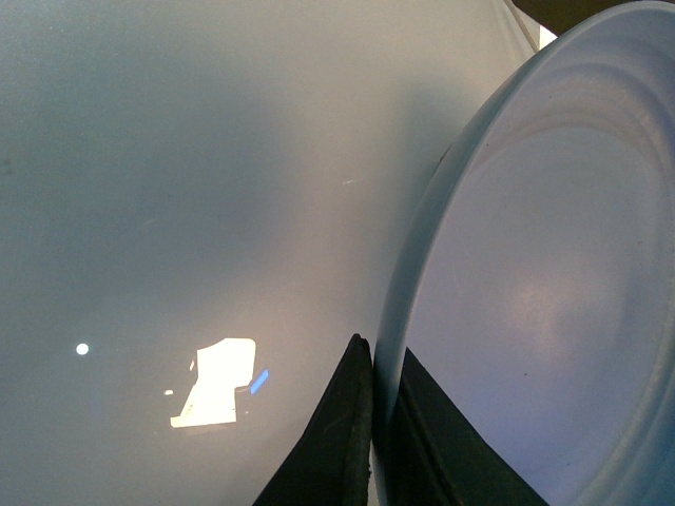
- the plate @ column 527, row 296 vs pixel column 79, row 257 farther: pixel column 79, row 257
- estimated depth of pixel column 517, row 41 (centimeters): 50.6
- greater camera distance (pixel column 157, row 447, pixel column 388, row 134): pixel column 388, row 134
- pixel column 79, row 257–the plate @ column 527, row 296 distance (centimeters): 27.4
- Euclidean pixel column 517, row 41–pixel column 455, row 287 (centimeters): 50.6
